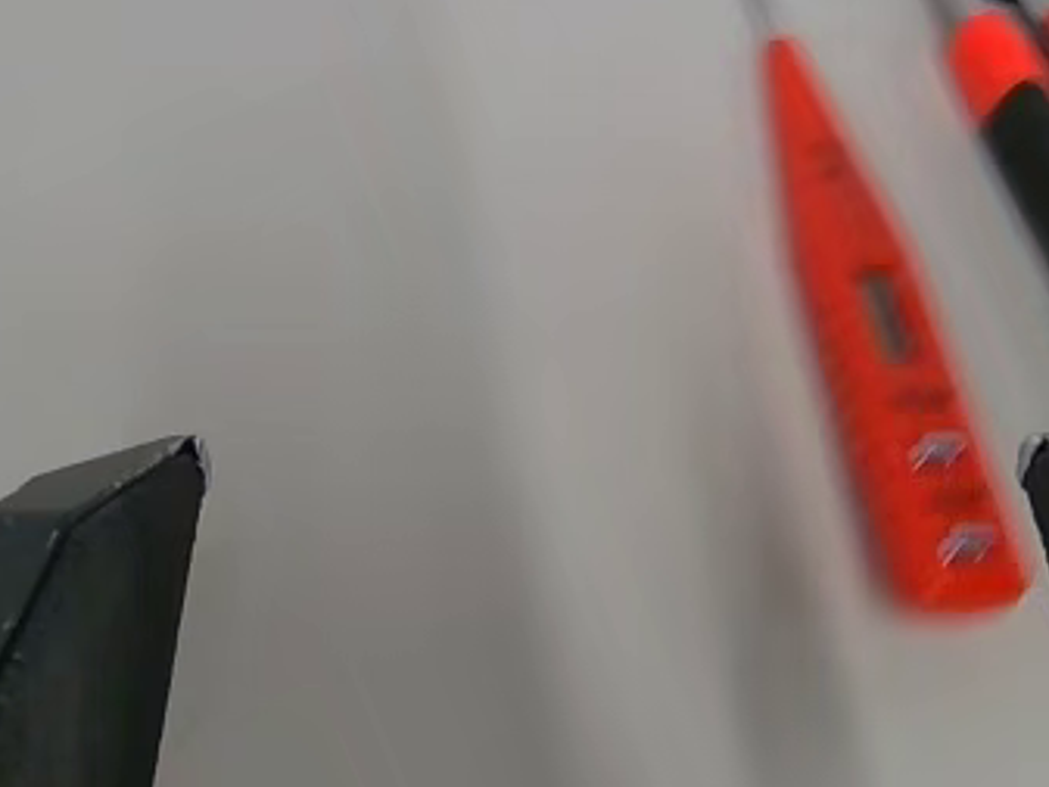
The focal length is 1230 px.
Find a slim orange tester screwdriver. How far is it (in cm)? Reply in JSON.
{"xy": [950, 561], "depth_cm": 16.5}
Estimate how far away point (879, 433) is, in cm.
17.4
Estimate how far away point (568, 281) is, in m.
0.181
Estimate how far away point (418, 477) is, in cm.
16.2
